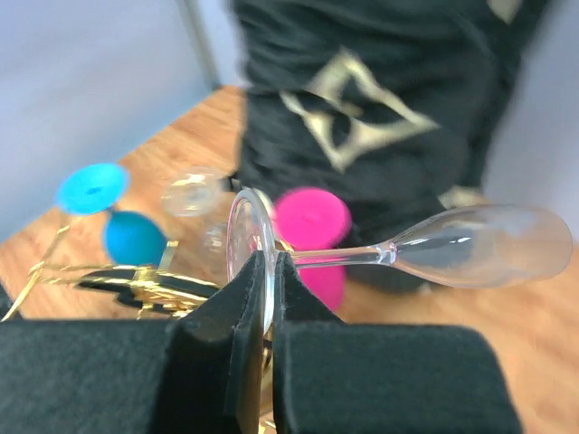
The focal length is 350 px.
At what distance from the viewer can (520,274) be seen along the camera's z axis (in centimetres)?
18.8

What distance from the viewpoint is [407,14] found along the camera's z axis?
0.295 metres

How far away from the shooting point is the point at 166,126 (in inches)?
38.42

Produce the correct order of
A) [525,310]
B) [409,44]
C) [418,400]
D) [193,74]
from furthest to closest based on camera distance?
[193,74] → [525,310] → [409,44] → [418,400]

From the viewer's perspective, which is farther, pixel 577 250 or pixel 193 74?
pixel 193 74

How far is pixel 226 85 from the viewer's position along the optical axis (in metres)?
1.002

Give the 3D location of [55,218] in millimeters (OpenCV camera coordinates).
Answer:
(-508, 8, 767)

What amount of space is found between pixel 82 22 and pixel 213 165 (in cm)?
38.8

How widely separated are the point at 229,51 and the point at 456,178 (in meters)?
0.683

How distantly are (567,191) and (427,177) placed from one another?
0.292m

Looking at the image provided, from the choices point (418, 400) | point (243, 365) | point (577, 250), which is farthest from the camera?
point (577, 250)

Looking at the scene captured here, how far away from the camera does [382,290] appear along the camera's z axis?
0.578 metres

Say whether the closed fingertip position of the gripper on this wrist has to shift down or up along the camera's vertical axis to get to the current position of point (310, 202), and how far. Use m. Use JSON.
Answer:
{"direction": "up", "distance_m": 0.033}

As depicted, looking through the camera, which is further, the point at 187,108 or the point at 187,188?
the point at 187,108

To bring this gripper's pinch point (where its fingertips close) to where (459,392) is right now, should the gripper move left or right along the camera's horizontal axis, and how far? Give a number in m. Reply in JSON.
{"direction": "right", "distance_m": 0.021}

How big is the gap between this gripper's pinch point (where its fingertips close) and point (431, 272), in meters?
0.097

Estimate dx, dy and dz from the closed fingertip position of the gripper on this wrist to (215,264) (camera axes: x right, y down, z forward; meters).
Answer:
(-0.086, 0.045, 0.311)

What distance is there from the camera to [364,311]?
56.0 centimetres

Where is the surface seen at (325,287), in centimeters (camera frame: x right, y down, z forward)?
(4.6, 8.7, 42.5)

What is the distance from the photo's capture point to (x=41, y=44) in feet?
2.226

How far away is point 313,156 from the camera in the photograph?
1.346 feet

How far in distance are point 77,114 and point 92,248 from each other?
0.318 metres

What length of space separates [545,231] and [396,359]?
20.8 centimetres

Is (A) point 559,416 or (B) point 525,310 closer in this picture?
(A) point 559,416

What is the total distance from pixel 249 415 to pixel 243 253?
107mm

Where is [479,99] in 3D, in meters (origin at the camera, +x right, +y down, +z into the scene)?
(0.201, -0.121, 0.364)

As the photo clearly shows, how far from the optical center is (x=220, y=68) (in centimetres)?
97.0
